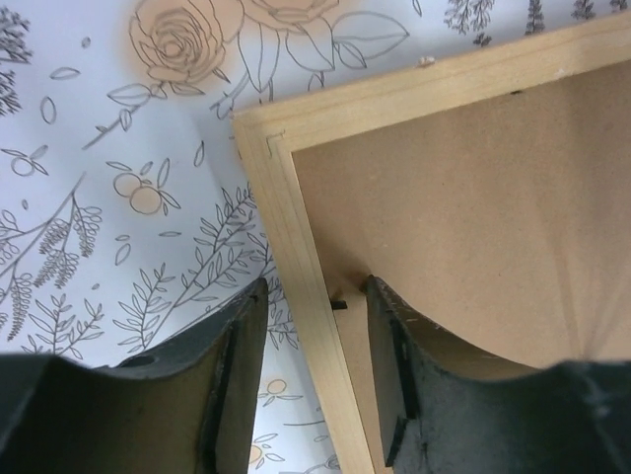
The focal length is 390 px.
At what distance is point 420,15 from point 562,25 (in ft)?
0.179

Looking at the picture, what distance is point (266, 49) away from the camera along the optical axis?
0.121 m

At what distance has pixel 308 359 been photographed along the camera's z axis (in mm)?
152

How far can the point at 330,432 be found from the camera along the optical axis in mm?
171

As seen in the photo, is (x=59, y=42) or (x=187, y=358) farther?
(x=59, y=42)

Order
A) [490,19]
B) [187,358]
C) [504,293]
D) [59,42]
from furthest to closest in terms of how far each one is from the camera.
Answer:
[504,293] > [490,19] > [59,42] > [187,358]

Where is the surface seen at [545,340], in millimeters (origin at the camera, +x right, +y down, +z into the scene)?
(109, 50, 186)

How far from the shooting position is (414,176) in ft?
0.457

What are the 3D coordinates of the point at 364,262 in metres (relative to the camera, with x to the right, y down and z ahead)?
(0.016, 0.009, 0.148)

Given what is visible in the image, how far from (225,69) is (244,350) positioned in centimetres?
8.5

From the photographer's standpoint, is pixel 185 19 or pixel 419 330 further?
pixel 185 19

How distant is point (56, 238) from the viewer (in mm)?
129

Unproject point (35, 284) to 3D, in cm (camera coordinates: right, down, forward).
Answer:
(-10.0, 1.6, 13.4)

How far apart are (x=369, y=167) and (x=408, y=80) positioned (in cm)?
3.1

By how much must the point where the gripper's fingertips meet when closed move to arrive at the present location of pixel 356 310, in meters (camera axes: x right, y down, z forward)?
(0.016, 0.009, 0.006)

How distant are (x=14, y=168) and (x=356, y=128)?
107 mm

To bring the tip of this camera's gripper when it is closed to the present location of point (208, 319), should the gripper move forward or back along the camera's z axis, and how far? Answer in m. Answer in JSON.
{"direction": "back", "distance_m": 0.048}

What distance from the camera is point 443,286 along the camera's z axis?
16.0 centimetres

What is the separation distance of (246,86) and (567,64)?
0.350 ft

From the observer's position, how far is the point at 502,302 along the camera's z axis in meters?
0.170

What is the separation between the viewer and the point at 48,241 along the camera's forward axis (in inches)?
5.09

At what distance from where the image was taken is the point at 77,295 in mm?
138

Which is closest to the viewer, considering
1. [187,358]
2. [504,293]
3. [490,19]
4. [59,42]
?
[187,358]

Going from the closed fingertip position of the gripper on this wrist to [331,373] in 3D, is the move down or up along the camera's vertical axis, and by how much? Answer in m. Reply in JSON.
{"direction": "down", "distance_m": 0.036}

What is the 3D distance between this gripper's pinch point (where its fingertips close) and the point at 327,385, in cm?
4.3

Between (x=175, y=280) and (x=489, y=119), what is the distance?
128 millimetres
